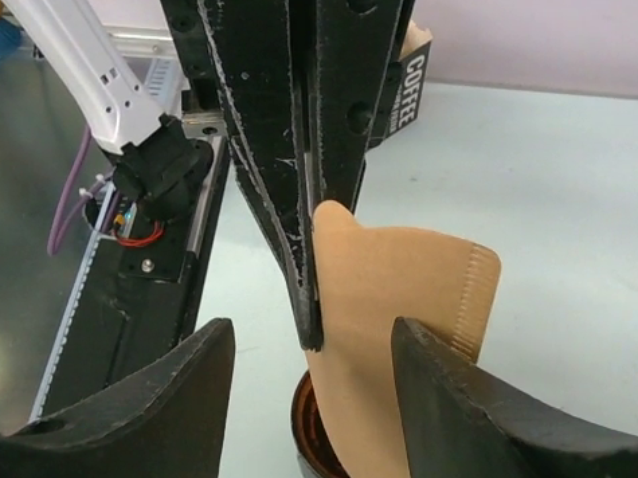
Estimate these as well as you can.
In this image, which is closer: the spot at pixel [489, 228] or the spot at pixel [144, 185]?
The spot at pixel [144, 185].

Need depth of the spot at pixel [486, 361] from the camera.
Roughly 55.8cm.

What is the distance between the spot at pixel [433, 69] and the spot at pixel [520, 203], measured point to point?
Roughly 27.6cm.

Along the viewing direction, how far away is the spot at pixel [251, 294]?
Roughly 59.8cm.

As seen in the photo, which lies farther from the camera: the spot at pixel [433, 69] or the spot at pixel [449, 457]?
The spot at pixel [433, 69].

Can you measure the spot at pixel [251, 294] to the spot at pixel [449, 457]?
Roughly 52.1cm.

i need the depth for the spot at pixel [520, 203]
Roughly 66.0cm.

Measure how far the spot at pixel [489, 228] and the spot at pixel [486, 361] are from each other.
Roughly 16.9cm.

